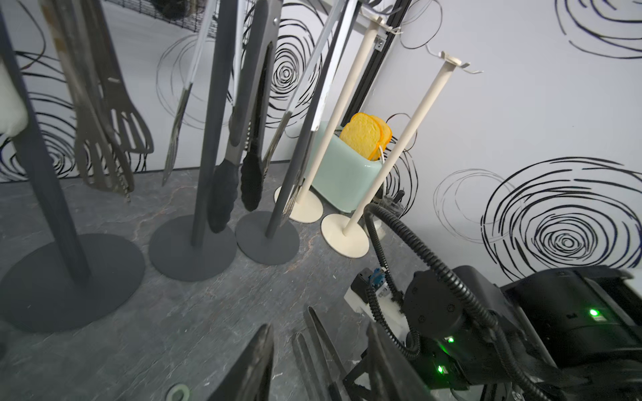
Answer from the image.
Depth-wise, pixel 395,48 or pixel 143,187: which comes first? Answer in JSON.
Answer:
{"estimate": "pixel 143,187"}
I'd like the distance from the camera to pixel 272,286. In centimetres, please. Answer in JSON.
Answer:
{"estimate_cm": 41.4}
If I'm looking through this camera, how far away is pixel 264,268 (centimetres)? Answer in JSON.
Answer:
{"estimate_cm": 43.5}
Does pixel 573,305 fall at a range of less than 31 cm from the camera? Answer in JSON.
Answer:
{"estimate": true}
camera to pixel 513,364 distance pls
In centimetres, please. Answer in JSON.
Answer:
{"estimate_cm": 17.6}
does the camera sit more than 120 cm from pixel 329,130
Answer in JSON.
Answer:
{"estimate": false}
